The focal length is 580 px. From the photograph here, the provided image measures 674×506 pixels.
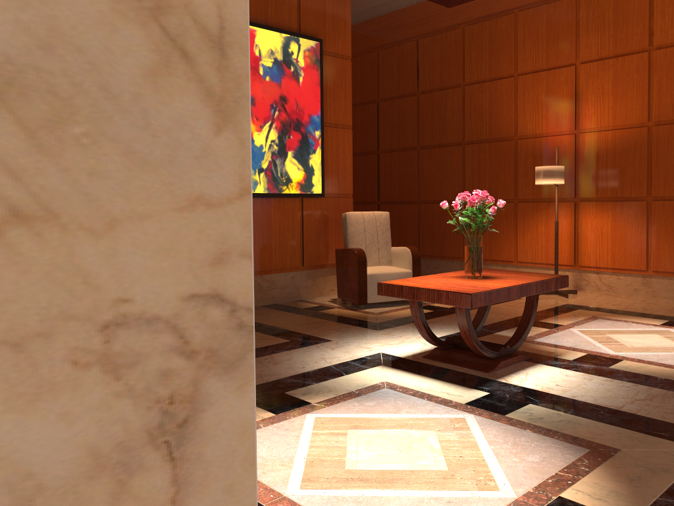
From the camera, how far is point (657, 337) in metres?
4.45

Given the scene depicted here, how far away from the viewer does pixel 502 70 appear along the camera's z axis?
7552 mm

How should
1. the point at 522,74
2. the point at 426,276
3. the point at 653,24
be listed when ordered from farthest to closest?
the point at 522,74 > the point at 653,24 > the point at 426,276

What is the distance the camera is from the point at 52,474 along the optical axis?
228 mm

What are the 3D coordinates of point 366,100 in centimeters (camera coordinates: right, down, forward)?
(47, -207, 937)

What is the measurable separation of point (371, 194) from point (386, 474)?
728cm

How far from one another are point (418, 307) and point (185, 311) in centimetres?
355

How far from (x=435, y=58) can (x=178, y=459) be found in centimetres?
859

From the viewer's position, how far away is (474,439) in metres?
2.57

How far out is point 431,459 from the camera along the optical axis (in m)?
2.37

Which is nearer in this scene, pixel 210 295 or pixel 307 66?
pixel 210 295

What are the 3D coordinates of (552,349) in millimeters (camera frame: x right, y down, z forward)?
(1525, 847, 4126)

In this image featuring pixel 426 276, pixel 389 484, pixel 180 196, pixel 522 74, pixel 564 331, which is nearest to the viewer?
pixel 180 196

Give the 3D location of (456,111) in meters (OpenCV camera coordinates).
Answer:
(1.66, -1.65, 8.10)

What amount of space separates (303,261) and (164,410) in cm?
620

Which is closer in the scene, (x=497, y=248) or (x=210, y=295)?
(x=210, y=295)

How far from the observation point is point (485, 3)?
25.4 feet

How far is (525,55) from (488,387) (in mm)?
5266

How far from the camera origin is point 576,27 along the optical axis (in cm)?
684

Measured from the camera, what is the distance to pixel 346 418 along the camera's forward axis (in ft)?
9.33

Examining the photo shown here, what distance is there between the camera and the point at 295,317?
540cm

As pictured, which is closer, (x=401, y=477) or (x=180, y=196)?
(x=180, y=196)

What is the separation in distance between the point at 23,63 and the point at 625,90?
23.6ft
